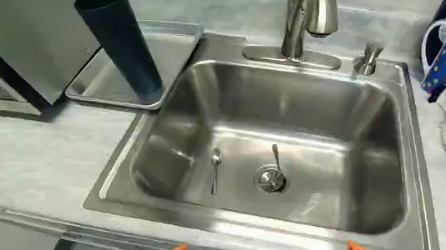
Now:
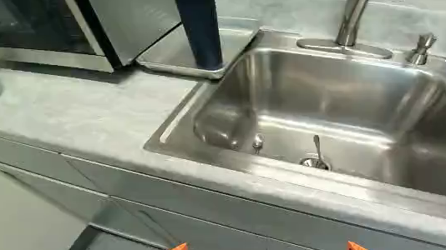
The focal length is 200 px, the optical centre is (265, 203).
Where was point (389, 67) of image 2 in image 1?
[337, 79]
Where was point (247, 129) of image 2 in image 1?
[203, 143]
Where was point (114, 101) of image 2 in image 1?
[48, 147]
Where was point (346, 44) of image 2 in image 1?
[292, 55]
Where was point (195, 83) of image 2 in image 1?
[134, 116]
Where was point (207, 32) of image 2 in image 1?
[136, 60]
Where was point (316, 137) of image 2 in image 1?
[274, 146]
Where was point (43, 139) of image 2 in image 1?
out of view
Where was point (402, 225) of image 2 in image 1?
out of view
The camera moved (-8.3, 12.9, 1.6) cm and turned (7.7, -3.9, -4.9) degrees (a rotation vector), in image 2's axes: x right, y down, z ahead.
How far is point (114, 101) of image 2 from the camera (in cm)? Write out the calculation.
Match in image 1: (48, 147)
Lens distortion: too large to triangulate
Depth by eye ≈ 43.7 cm
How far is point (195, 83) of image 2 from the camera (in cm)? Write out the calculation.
Match in image 1: (134, 116)
Lens distortion: small
With the camera's turn undone = (134, 116) rotated by (-7.7, 3.9, 4.9) degrees = (164, 140)
Disparity in y = 140 - 83 = 57 px
Pixels from centre = 140 - 203 = -63 px
Depth = (focal length · move down - pixels from centre · move ahead) / disparity = (200 · 12.9 - (-63) · 1.6) / 57 = (2580 - (-100.8)) / 57 = 2680.8 / 57 = 47.0 cm
